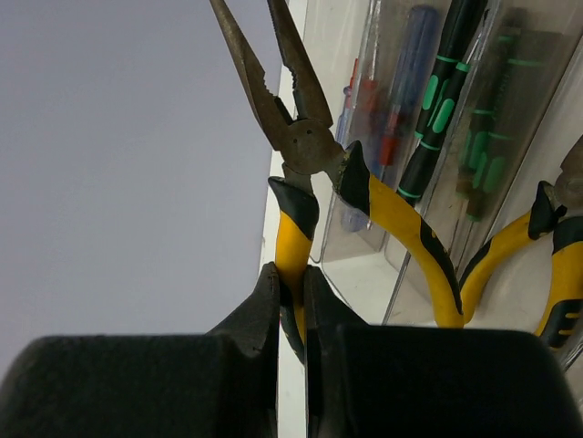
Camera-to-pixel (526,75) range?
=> Roughly 17.3 cm.
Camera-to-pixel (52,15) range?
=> Roughly 33.5 cm.
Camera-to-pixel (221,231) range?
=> Roughly 53.3 cm.
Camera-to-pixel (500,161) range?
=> Roughly 19.0 cm.
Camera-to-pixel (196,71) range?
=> Roughly 40.8 cm.
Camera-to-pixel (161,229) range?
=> Roughly 49.5 cm.
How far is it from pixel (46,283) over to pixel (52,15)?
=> Roughly 32.3 cm.
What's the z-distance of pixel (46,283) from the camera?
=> Roughly 47.0 cm.
